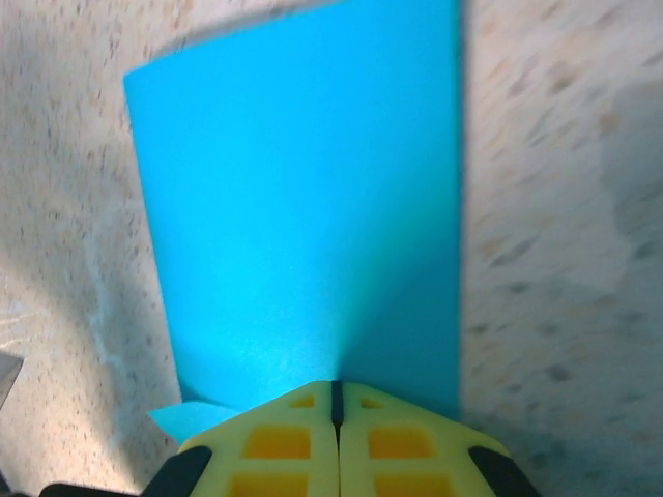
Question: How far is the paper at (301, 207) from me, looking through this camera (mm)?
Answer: Roughly 90 mm.

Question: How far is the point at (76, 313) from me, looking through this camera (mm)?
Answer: Roughly 202 mm.

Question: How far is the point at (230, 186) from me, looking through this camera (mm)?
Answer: Roughly 103 mm.

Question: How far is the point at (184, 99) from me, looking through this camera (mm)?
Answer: Roughly 106 mm.

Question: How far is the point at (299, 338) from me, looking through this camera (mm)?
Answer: Roughly 99 mm.

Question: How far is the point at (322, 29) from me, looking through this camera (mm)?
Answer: Roughly 78 mm.

